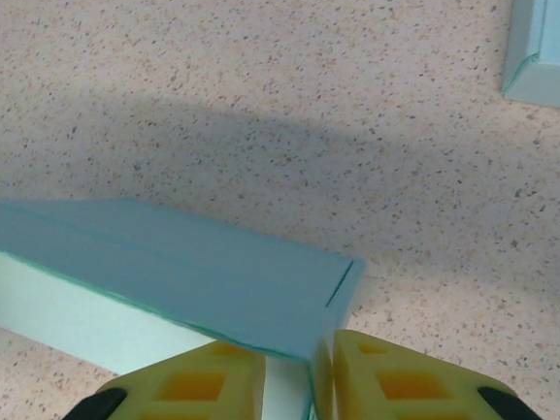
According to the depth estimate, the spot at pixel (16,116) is 305 millimetres from the camera.
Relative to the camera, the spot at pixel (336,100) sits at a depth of 262 millimetres.
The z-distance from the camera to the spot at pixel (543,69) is 206 millimetres.
